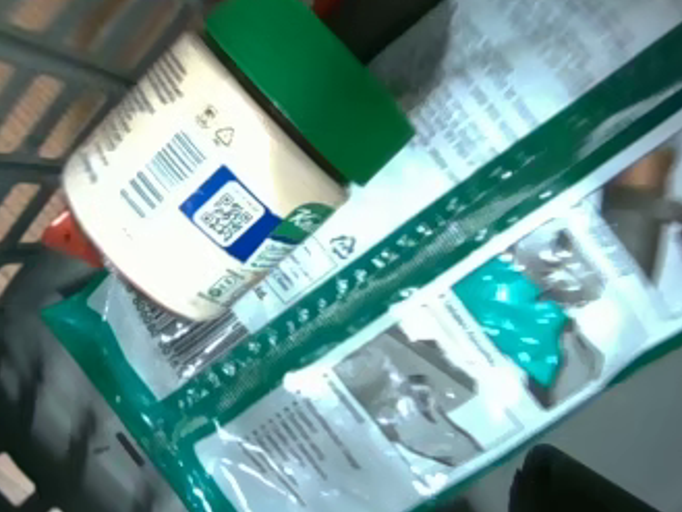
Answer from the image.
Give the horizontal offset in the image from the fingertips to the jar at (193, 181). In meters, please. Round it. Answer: Approximately 0.01 meters left.
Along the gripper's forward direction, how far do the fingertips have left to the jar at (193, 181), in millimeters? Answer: Something like 89 millimeters.
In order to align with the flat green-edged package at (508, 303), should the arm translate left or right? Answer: My answer: right.
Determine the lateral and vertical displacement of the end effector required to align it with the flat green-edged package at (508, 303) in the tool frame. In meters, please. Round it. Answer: Move the gripper 0.09 meters right and 0.04 meters down.
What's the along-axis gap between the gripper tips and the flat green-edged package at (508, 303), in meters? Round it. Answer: Around 0.11 meters to go.
